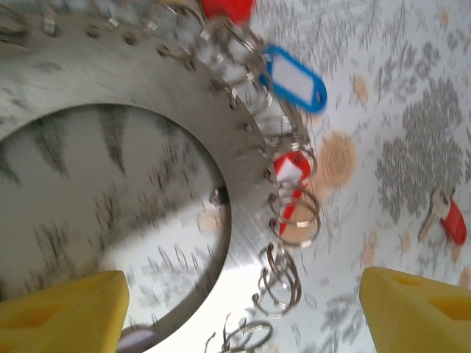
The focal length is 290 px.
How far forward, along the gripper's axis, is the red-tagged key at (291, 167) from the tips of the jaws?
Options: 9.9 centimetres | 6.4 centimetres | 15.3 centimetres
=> 6.4 centimetres
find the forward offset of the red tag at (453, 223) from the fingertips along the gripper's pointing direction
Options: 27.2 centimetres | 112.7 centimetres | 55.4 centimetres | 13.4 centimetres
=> 13.4 centimetres
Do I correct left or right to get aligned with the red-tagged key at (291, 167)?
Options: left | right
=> right
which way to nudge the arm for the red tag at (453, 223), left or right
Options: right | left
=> right
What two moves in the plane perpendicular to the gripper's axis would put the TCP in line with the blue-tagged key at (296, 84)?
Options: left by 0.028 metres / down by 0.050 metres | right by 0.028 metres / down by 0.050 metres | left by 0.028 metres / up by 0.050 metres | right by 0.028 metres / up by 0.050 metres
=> right by 0.028 metres / up by 0.050 metres
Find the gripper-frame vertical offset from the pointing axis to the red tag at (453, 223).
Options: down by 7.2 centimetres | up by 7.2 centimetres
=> down by 7.2 centimetres
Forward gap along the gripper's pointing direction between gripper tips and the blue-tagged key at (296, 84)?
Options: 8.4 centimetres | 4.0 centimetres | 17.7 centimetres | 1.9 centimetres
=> 8.4 centimetres
